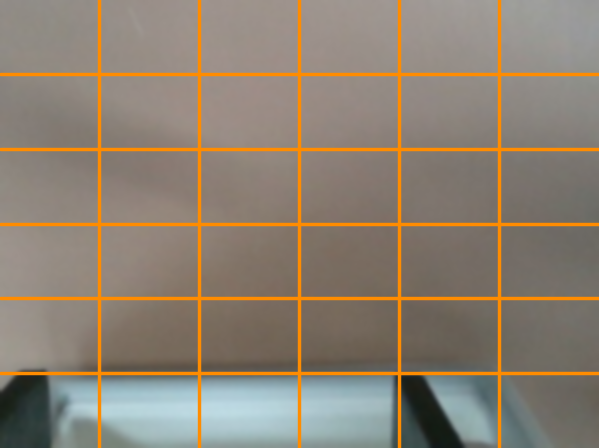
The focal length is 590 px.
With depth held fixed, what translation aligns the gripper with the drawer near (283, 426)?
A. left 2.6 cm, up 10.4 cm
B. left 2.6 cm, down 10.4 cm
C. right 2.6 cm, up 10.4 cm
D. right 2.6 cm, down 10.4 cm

D.

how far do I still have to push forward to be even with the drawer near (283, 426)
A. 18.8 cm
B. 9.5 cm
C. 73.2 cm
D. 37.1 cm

A.

